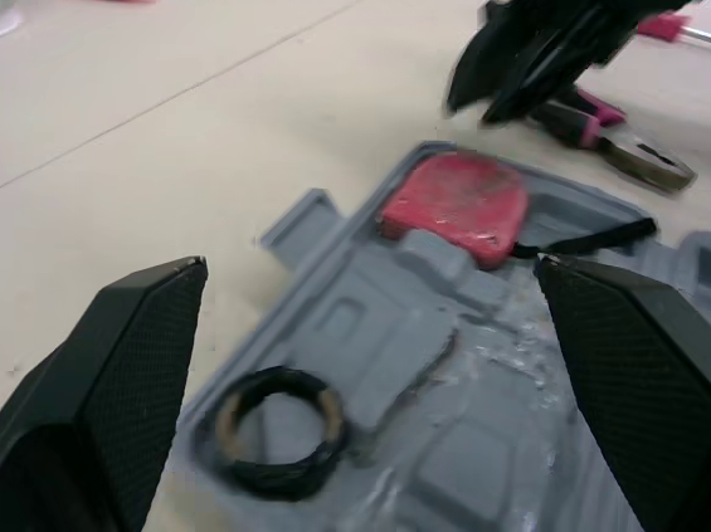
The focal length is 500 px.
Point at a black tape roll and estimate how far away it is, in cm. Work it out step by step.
Position in the image: (298, 481)
Edge pixels: (251, 491), (306, 373)
Size in pixels = √((306 − 251)² + (491 − 373)²) = 130 px
True size ≈ 4.0 cm
Distance from the camera = focal length × true size ÷ size in pixels = 500 × 4.0 ÷ 130 = 15.4 cm
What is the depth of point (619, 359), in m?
0.075
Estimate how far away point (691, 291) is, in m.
0.195
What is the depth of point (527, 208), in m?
0.244
